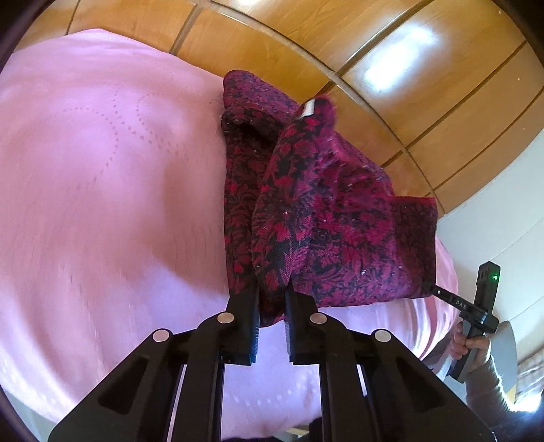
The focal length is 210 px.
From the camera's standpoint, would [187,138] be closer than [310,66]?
Yes

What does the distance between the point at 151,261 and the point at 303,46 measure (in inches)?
19.83

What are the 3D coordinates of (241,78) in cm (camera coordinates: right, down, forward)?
(-4.5, -20.9, 24.4)

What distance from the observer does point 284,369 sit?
12.9 cm

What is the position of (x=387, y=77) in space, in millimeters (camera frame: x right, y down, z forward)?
(300, -388, 387)

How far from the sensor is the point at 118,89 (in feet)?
0.512

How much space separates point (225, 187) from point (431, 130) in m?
0.719

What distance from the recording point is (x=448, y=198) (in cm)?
77.4

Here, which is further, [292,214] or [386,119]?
[386,119]

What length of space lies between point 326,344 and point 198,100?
29.8 cm

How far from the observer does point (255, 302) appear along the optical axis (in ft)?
0.292

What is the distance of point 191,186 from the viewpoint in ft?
0.532

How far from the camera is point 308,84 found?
0.419 m

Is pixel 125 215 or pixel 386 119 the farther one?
pixel 386 119

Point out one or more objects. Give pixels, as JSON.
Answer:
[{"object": "garment", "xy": [323, 204]}]

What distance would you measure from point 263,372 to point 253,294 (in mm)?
75

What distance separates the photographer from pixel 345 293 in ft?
0.486

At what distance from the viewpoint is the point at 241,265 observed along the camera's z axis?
0.446 ft
